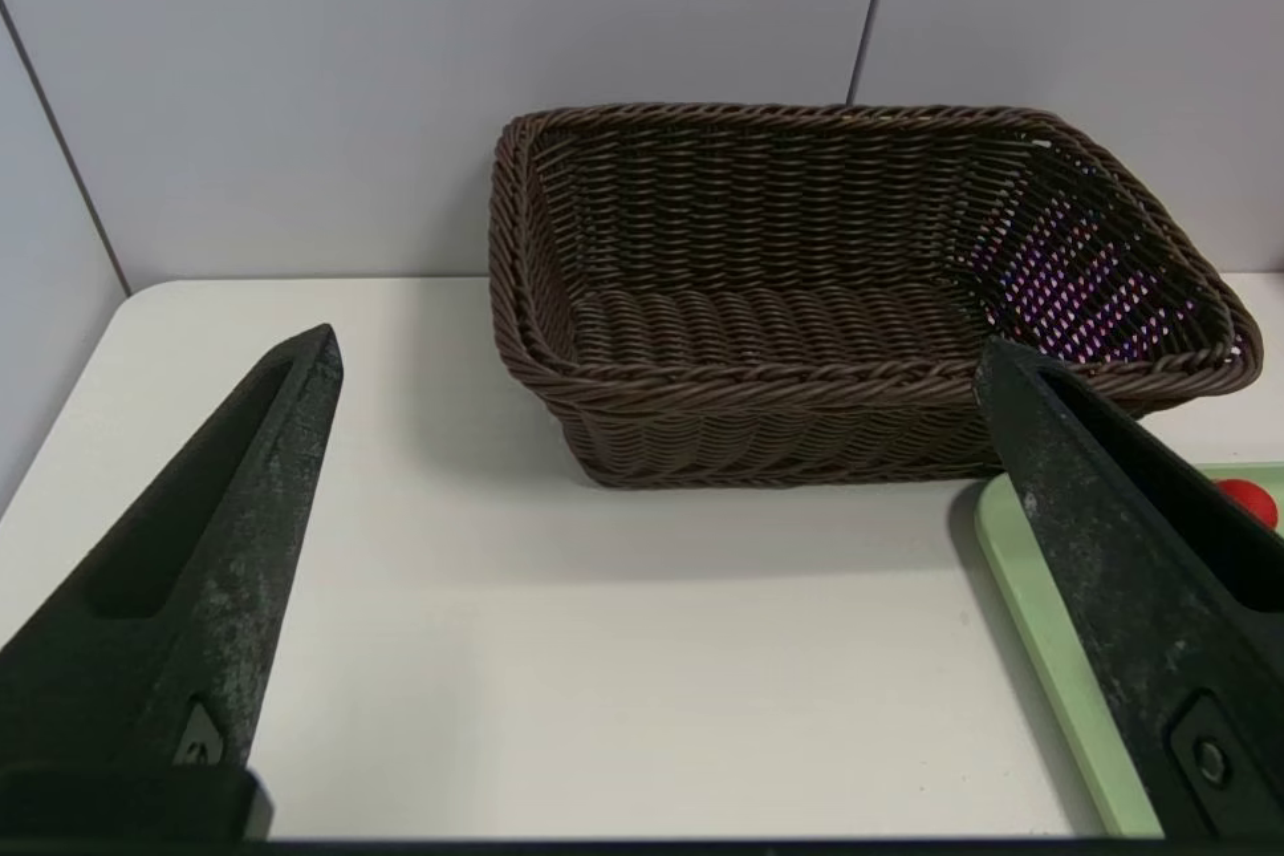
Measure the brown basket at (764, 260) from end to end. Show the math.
Real size ~ 29.5 cm
Opposite edges: (492, 295), (1235, 295)
Size in pixels = 1235 - 492 = 743 px
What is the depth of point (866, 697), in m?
0.320
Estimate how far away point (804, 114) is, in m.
0.432
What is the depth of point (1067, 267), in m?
0.419
